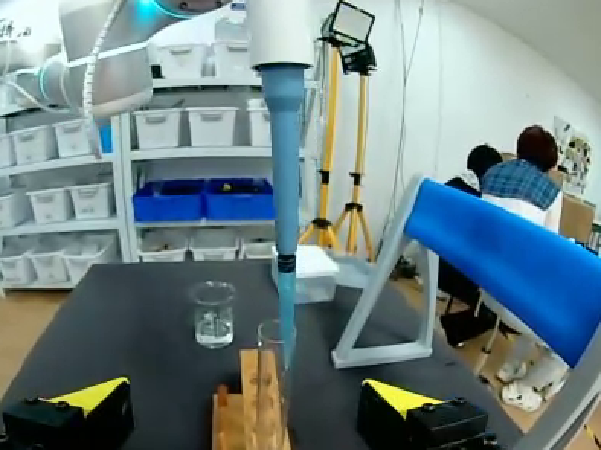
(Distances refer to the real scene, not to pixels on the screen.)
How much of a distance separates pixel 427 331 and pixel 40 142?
217.4 cm

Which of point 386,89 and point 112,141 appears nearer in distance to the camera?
point 112,141

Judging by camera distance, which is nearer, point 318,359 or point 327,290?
point 318,359

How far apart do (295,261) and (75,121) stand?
2038 millimetres

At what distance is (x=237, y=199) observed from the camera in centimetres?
179.5

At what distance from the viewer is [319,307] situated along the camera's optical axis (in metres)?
0.575

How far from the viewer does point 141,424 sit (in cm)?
27.7

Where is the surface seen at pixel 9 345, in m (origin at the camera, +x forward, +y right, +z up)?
(1.174, -1.638, -0.634)

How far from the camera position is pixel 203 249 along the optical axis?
77.51 inches

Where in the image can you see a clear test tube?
(275, 380)

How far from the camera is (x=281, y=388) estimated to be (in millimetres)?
163

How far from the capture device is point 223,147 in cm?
180.6

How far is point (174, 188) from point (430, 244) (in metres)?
2.124

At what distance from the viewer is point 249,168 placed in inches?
94.30

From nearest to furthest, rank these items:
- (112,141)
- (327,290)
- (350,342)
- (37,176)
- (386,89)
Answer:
(350,342)
(327,290)
(112,141)
(37,176)
(386,89)

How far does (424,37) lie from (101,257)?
3113mm

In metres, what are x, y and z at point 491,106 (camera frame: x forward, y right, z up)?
(2.699, 1.971, 1.257)

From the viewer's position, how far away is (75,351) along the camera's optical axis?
14.58 inches
